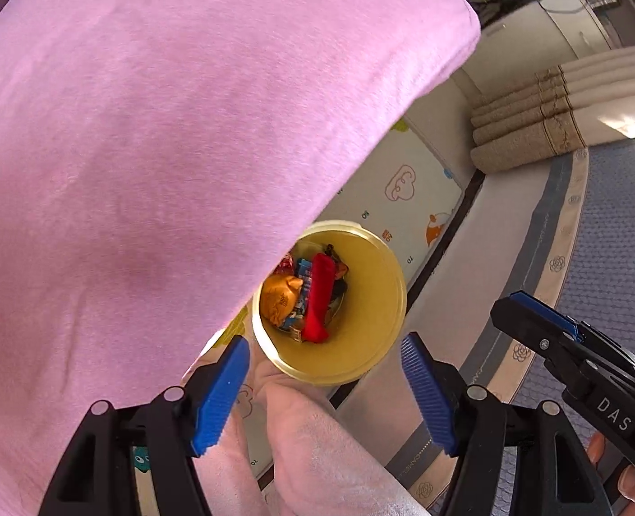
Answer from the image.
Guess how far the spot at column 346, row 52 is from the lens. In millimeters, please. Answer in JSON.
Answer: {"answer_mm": 185}
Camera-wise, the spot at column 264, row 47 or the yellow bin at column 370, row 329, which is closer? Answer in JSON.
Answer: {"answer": "spot at column 264, row 47"}
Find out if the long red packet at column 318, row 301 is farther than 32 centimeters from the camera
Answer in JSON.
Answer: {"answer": true}
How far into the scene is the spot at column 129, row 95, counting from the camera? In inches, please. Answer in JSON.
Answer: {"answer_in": 5.6}
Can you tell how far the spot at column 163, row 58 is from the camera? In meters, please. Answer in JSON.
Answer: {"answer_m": 0.145}
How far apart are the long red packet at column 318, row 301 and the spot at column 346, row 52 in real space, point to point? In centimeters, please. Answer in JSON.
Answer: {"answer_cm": 51.5}
